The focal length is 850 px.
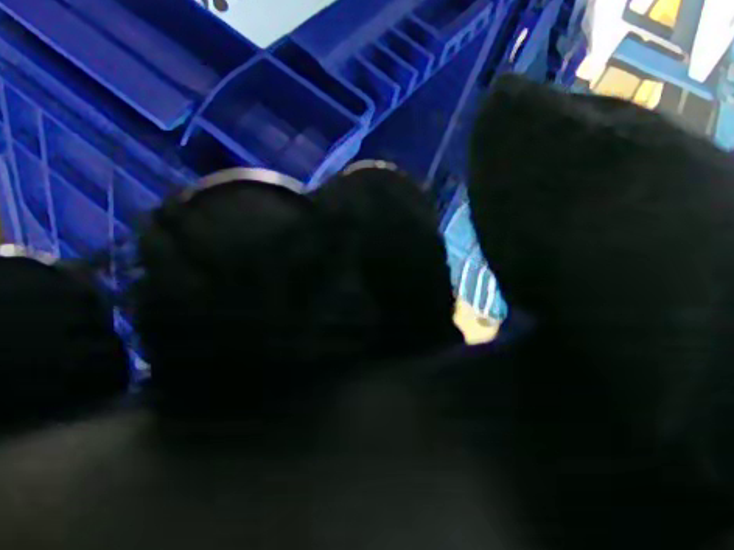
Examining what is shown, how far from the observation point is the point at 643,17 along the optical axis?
2.155 feet

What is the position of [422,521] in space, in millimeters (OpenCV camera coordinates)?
(4, 19, 69)

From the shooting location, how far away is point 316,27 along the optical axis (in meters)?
0.256

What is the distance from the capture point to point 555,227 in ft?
0.284

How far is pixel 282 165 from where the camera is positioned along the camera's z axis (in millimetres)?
236

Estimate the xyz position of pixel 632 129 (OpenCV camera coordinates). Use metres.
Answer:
(0.028, -0.015, 0.088)

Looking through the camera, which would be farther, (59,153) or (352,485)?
(59,153)

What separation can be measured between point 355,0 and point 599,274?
207 mm

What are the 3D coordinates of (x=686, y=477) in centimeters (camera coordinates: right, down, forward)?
(2.8, 1.7, 7.4)

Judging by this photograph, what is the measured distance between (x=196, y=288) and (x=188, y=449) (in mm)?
22

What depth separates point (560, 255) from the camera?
8.6 centimetres

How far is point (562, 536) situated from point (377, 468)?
1.6cm

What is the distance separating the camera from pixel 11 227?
37.4cm

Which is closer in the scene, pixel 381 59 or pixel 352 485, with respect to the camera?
pixel 352 485

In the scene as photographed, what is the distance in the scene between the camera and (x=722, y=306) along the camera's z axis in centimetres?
7.4

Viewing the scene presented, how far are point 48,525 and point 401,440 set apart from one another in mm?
29

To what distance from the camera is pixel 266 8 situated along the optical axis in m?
0.280

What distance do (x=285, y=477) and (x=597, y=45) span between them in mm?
600

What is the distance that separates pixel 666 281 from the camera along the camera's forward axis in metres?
0.078
